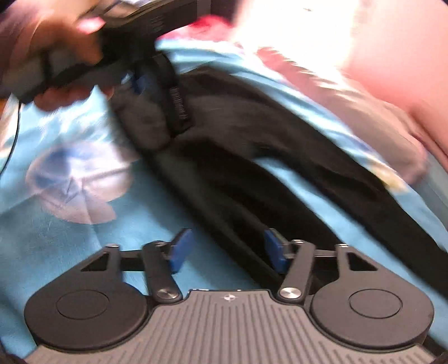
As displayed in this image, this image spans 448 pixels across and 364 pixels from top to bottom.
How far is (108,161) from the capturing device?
0.226 metres

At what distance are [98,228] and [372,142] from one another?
3.058ft

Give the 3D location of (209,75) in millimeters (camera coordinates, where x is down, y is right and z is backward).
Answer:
(-243, -44, -435)

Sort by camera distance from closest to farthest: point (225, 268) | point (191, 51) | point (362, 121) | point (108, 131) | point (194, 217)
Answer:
point (225, 268)
point (194, 217)
point (108, 131)
point (191, 51)
point (362, 121)

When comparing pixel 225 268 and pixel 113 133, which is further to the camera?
pixel 113 133

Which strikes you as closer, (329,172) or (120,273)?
(120,273)

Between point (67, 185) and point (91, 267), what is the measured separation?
17.4 centimetres

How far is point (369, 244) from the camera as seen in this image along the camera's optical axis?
0.244 m

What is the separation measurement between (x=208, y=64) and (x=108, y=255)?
1.733 ft

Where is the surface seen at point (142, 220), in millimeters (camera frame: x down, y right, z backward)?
(39, -85, -191)

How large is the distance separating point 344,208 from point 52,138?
44.3 cm

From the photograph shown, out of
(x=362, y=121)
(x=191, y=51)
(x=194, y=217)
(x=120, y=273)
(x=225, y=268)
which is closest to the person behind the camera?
(x=120, y=273)

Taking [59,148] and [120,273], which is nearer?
[120,273]

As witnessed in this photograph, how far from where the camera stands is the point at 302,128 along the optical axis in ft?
1.247

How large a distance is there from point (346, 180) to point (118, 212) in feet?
1.084

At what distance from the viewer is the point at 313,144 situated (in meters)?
0.356

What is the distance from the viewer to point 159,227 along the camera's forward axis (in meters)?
0.192

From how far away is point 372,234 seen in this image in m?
0.256

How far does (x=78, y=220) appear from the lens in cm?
16.6

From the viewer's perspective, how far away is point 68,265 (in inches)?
5.31

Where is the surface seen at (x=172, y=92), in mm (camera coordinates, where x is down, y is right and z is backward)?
(-90, -57, -194)

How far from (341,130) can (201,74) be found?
0.356m

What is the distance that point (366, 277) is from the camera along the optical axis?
0.187ft
